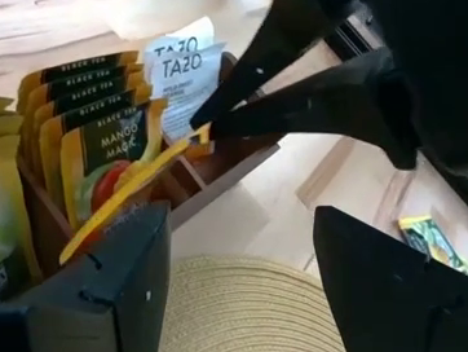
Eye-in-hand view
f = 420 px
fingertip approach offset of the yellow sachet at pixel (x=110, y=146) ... 8 centimeters
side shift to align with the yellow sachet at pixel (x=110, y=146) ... 6 centimeters to the left
